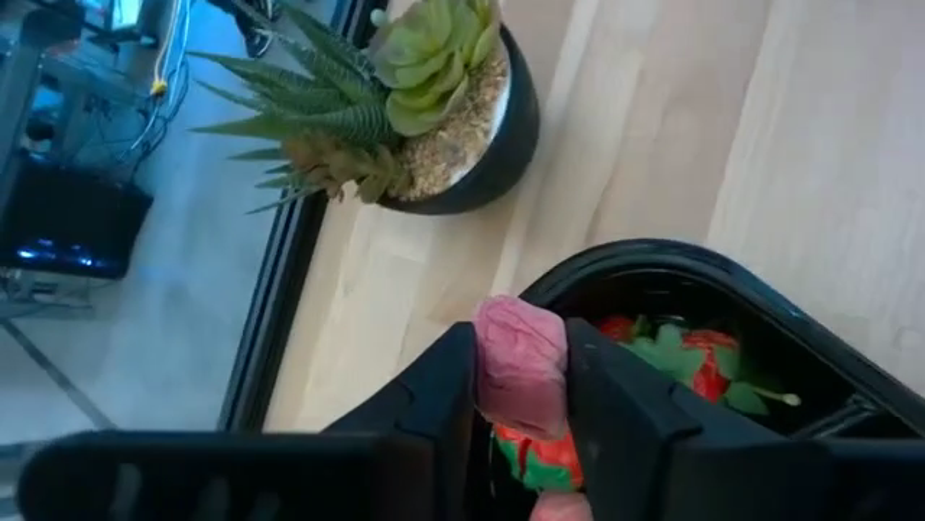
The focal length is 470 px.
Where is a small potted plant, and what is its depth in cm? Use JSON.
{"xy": [402, 117], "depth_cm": 20.7}
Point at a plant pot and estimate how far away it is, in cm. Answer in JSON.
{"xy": [499, 168], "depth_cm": 21.2}
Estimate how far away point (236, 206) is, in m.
1.917
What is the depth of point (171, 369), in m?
1.972
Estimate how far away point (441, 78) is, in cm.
19.6
